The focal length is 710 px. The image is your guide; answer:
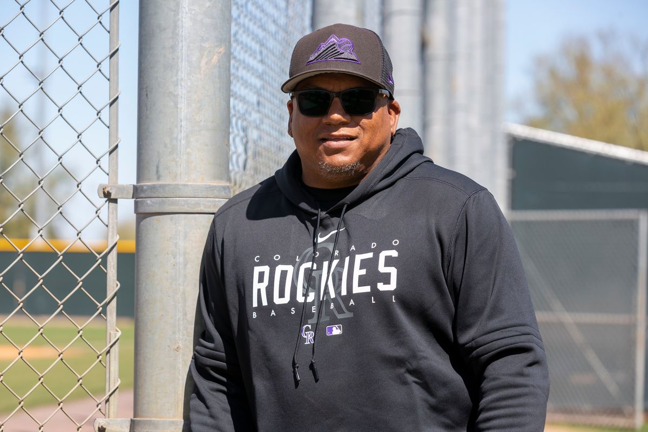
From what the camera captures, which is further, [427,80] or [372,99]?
[427,80]

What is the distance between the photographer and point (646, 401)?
370 inches

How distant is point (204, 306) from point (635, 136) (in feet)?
101

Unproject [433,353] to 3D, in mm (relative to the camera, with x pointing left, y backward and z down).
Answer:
(-296, -1927, 373)

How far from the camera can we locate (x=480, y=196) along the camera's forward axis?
6.45 feet

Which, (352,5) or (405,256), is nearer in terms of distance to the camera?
(405,256)

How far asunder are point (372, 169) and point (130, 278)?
19.3 meters

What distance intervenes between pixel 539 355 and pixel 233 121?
1315mm

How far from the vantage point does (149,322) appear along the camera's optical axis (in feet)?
6.69

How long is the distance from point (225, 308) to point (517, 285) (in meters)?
0.84

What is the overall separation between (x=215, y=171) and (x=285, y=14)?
1500 millimetres

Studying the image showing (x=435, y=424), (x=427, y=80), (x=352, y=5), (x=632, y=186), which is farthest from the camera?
(x=632, y=186)

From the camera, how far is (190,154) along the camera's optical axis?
6.69 ft

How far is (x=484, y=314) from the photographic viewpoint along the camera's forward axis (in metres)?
1.89

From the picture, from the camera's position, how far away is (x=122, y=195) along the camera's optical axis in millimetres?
2086

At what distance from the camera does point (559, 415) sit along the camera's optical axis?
9.36 meters

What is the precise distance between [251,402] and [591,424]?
318 inches

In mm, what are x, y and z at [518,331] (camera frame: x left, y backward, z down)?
(-510, -1871, 303)

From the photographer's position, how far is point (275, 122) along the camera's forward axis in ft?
11.1

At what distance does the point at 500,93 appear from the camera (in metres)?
6.62

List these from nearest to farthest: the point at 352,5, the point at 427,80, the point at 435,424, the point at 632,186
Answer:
the point at 435,424 → the point at 352,5 → the point at 427,80 → the point at 632,186

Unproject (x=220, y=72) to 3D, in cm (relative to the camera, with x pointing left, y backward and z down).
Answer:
(31, -210, -42)

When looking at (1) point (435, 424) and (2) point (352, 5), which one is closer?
(1) point (435, 424)
